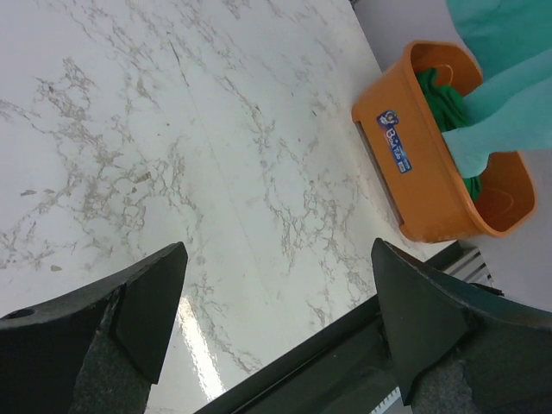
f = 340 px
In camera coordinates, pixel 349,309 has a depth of 57 centimeters.
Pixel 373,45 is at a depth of 90 centimeters.
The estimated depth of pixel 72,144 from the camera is 42 centimeters.
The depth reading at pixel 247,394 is 44 centimeters.
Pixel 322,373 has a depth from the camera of 50 centimeters.
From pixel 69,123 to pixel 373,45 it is 77 centimeters.
